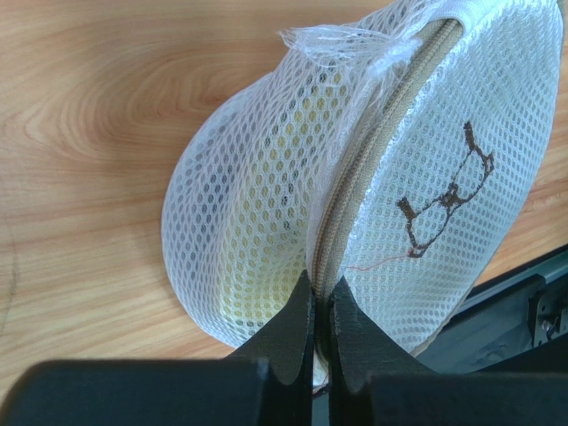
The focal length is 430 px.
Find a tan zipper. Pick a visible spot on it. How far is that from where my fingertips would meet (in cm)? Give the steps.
Where the fingertips would meet: pixel (323, 280), depth ≈ 14.9 cm
Tan zipper: pixel (440, 33), depth ≈ 11.4 cm
Forward = object depth - fingertip depth = 11.4 - 14.9 = -3.5 cm
Right of the fingertips ≈ 3.2 cm
Down from the fingertips ≈ -7.1 cm
Straight-line distance = √(forward² + right² + down²) = √((-3.5)² + 3.2² + (-7.1)²) = 8.5 cm
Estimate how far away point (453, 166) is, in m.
0.162
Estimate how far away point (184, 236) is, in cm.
17.1
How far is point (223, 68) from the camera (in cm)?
20.6
